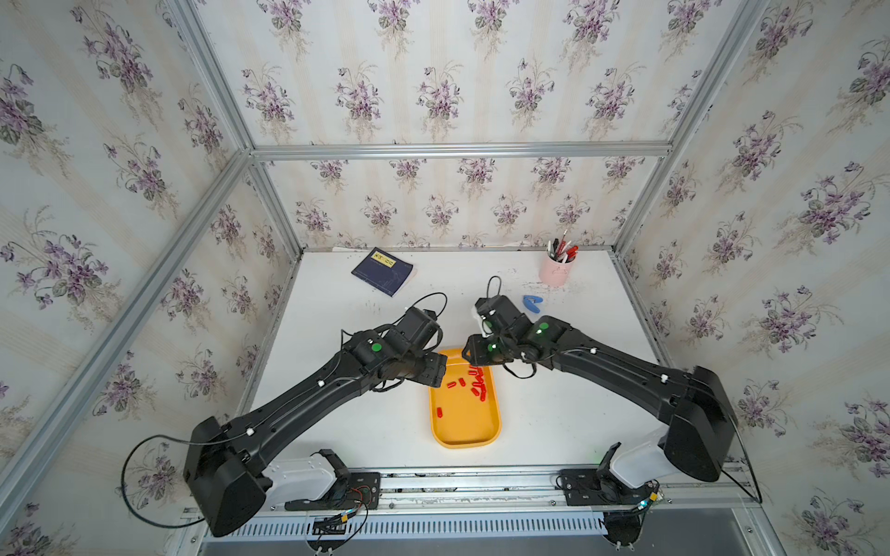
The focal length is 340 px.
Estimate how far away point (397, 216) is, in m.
1.168
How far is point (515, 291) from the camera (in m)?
1.125
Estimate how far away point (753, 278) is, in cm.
77.2
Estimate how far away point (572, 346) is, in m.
0.538
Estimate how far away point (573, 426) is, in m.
0.839
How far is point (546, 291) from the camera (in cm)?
110.8
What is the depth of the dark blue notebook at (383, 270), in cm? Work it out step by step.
Real size: about 12.8 cm
Edges: (374, 286), (392, 254)
Size in pixels = sqrt((392 - 374)^2 + (286 - 254)^2) = 37 px
Depth = focal length * real size / size in pixels = 340 * 12.8 / 37 = 117.6 cm
